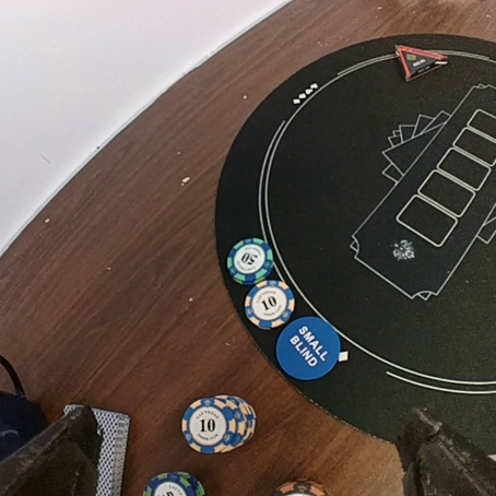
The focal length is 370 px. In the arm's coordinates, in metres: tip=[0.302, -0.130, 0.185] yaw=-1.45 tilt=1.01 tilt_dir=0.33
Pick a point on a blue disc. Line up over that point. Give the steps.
Blue disc: at (308, 345)
Going straight down, the gripper lands at: (324, 442)
Offset right in the image ≈ -0.007 m
Offset up in the image ≈ 0.072 m
Image right, in the arm's axes = (cos(yaw), sin(yaw)) = (cos(-1.45), sin(-1.45)) = (0.121, -0.993)
Image up, in the arm's axes = (-sin(yaw), cos(yaw)) = (0.993, 0.121)
Move = offset right · image right + offset up · image up = -0.007 · (0.121, -0.993) + 0.072 · (0.993, 0.121) = (0.071, 0.016) m
New position = tip + move = (0.302, -0.130) + (0.071, 0.016) = (0.373, -0.114) m
Length of the move = √(0.071² + 0.016²) = 0.073 m
Lined up already (within 0.02 m)? 0.073 ≥ 0.02, so no
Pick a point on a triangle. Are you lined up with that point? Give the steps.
Triangle: at (420, 60)
Going straight down, the gripper lands at: (324, 442)
Offset right in the image ≈ 0.165 m
Offset up in the image ≈ 0.383 m
Image right, in the arm's axes = (cos(yaw), sin(yaw)) = (cos(-1.45), sin(-1.45)) = (0.121, -0.993)
Image up, in the arm's axes = (-sin(yaw), cos(yaw)) = (0.993, 0.121)
Move = offset right · image right + offset up · image up = 0.165 · (0.121, -0.993) + 0.383 · (0.993, 0.121) = (0.400, -0.118) m
New position = tip + move = (0.302, -0.130) + (0.400, -0.118) = (0.702, -0.248) m
Length of the move = √(0.400² + (-0.118)²) = 0.417 m
Lined up (within 0.02 m)? 0.417 ≥ 0.02, so no
